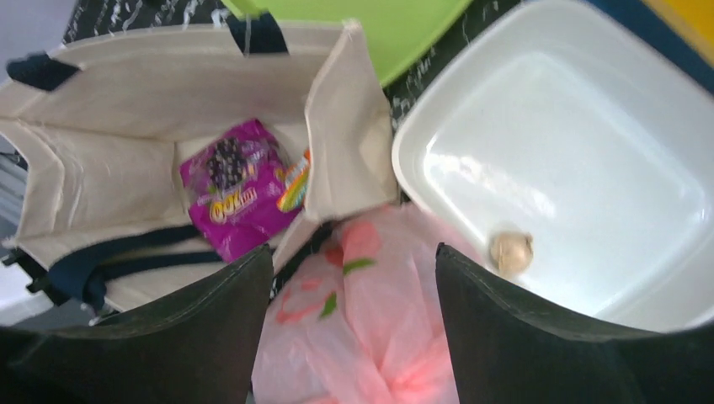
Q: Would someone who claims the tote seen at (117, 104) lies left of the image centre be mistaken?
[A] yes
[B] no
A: B
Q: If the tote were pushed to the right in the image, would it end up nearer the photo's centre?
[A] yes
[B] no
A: A
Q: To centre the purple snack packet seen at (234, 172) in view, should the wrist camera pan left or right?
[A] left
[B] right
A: A
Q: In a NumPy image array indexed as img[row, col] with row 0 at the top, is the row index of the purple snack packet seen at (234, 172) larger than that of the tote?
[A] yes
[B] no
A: A
